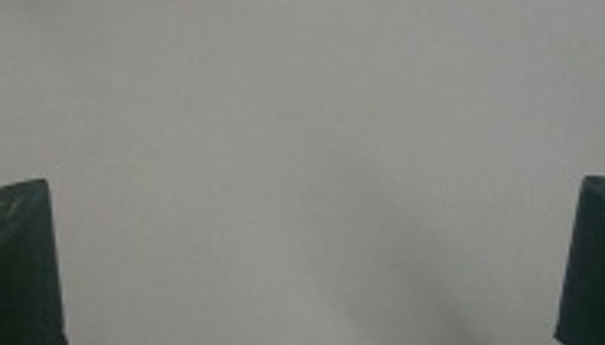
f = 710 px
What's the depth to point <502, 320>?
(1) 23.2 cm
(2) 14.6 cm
2
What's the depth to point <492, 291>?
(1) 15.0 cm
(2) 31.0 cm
1
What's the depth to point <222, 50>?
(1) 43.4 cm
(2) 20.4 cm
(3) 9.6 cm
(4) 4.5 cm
2
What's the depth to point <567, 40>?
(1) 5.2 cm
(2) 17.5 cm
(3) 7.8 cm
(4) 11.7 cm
2
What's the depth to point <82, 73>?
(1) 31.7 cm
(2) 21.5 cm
2
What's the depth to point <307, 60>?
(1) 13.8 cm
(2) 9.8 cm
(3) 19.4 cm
3
